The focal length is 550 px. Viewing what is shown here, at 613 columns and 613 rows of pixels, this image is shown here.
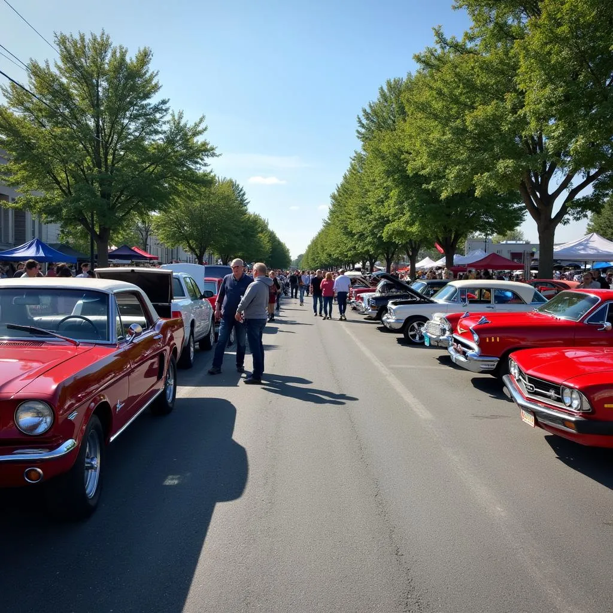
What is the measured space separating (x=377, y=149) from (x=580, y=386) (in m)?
24.2

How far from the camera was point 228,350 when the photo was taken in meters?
13.0

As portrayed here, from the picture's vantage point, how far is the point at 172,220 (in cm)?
4612

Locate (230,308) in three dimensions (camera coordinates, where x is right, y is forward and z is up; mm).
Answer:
(-1318, 9461, -36)

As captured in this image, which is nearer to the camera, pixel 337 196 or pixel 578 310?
pixel 578 310

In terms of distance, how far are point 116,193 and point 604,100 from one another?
68.4 ft

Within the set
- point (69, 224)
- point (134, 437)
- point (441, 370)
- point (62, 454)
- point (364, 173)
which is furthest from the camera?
point (364, 173)

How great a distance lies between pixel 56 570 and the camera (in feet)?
10.6

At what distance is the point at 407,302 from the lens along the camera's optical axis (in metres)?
15.0

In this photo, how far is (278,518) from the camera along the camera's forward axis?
13.0ft

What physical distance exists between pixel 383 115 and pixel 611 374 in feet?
120

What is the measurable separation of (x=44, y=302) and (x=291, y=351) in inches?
316

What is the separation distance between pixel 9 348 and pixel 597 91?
15.1 m

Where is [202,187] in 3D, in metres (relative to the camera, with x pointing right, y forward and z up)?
(-5.46, 28.81, 6.28)

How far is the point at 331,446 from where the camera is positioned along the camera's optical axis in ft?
18.6

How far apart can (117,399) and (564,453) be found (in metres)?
4.49

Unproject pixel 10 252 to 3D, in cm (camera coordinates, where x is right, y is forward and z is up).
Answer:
(-1180, 2183, 216)

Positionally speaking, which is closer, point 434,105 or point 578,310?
point 578,310

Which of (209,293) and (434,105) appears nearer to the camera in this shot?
(209,293)

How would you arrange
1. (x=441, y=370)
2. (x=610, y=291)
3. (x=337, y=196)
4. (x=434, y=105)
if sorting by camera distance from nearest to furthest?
(x=610, y=291) → (x=441, y=370) → (x=434, y=105) → (x=337, y=196)

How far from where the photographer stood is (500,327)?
8.20 m

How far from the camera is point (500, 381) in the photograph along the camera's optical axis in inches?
360

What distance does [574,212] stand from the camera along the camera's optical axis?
20406 mm
